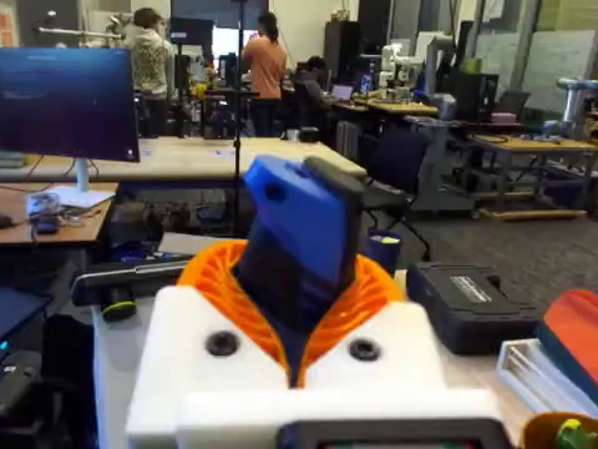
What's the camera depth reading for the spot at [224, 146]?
Roughly 2.75 m from the viewpoint.
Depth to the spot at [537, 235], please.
Somewhere near 4.14 m.
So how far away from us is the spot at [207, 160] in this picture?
The depth is 2.36 m.
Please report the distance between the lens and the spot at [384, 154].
Maybe 3.09 m.
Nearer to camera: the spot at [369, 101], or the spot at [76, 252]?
Looks like the spot at [76, 252].
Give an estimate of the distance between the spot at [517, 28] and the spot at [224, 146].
4.50 m or so.
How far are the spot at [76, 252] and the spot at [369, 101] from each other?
About 4.09 m, straight-line.
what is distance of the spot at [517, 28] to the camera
Maybe 5.47 m.
